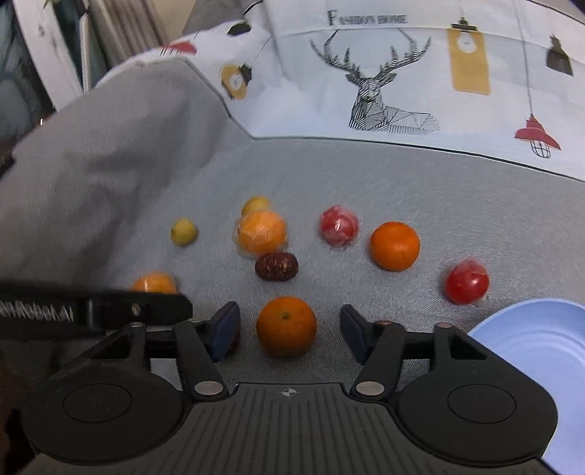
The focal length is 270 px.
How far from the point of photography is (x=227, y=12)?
1.478ft

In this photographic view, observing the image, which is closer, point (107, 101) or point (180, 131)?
point (107, 101)

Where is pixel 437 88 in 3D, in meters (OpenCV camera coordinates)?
(0.209, -0.222, 0.302)

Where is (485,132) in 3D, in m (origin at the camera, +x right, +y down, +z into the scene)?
(0.256, -0.149, 0.270)

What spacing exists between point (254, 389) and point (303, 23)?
19.56 inches

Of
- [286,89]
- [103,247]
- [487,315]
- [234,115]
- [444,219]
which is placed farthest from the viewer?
[286,89]

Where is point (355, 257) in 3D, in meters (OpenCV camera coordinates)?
(0.051, 0.009, 0.209)

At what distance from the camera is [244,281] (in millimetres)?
216

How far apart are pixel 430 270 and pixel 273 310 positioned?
4.66 inches

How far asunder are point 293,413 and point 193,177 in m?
0.322

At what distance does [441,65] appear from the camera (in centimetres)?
29.0

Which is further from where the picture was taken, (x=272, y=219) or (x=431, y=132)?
(x=431, y=132)

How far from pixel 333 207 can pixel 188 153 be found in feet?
0.683

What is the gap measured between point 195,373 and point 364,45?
0.462 metres

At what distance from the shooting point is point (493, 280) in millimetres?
163

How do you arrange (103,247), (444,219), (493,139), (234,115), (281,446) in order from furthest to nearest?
(234,115)
(493,139)
(103,247)
(444,219)
(281,446)

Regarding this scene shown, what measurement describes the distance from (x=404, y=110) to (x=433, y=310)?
289 mm

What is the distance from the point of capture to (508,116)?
0.839 feet

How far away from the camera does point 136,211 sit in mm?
270

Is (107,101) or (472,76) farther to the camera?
(472,76)

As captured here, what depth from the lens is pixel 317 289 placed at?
0.198 m

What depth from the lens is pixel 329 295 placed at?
19.3cm

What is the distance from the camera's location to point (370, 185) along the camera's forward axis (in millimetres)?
260
